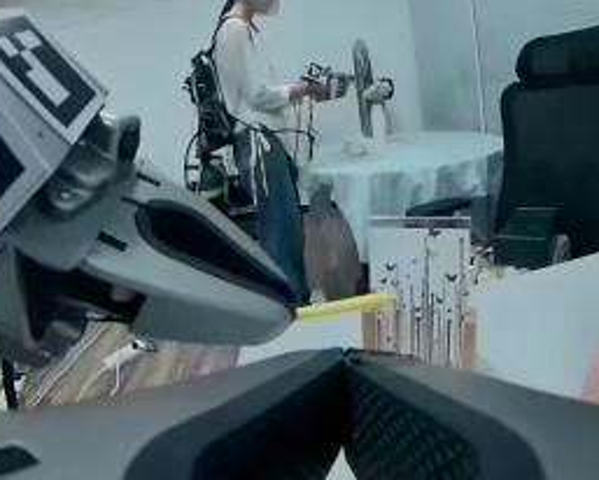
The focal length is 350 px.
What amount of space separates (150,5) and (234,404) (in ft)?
11.80

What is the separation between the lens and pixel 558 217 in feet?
3.06

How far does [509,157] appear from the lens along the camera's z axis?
1074 mm

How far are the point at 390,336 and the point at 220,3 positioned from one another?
10.587 ft

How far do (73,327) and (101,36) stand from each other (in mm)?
3702

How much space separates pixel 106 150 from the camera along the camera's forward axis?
0.15 m

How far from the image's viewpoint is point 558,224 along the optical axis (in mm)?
935

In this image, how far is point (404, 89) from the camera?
2757 millimetres

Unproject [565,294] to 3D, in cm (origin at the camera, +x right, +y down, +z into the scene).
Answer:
(31.3, 7.8, 35.6)

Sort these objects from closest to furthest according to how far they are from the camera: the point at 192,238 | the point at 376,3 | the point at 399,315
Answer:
the point at 192,238, the point at 399,315, the point at 376,3

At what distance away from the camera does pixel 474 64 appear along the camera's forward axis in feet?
5.42

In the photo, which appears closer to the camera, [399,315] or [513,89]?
[399,315]

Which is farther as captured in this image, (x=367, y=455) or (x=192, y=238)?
(x=192, y=238)

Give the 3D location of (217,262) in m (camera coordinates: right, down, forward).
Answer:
(-0.047, 0.013, 0.204)

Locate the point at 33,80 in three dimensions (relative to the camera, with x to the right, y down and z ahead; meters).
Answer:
(-0.101, -0.054, 0.107)

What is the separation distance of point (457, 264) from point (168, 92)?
10.653 feet

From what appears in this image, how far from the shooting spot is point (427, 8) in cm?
210.1

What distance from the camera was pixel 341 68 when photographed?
2746mm

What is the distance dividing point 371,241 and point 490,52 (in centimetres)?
172.1

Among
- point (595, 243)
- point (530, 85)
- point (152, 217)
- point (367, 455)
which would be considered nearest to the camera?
point (367, 455)

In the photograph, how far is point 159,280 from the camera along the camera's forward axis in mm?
140

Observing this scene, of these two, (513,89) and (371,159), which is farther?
(371,159)

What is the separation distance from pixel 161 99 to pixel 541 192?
10.069 feet
